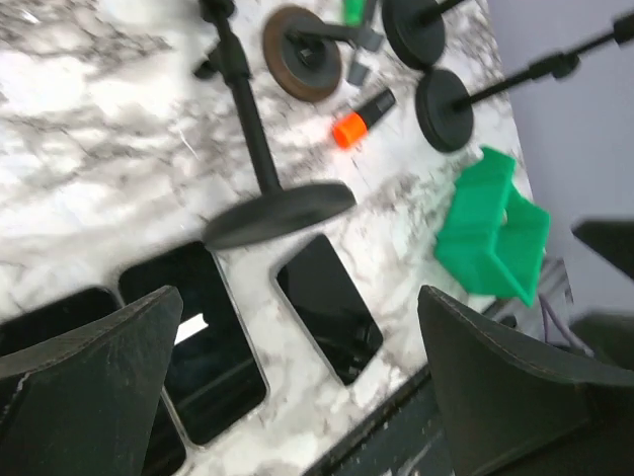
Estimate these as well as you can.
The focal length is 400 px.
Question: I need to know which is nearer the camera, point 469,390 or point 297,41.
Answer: Point 469,390.

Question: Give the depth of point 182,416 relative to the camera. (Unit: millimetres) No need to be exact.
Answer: Approx. 283 mm.

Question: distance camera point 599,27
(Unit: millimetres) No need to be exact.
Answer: Approx. 572 mm.

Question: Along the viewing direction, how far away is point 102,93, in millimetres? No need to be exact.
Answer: Approx. 277 mm.

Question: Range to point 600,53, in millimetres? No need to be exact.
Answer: Approx. 581 mm.

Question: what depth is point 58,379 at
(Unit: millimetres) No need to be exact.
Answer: Approx. 78 mm.

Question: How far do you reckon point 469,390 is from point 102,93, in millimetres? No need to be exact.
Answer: Approx. 294 mm.

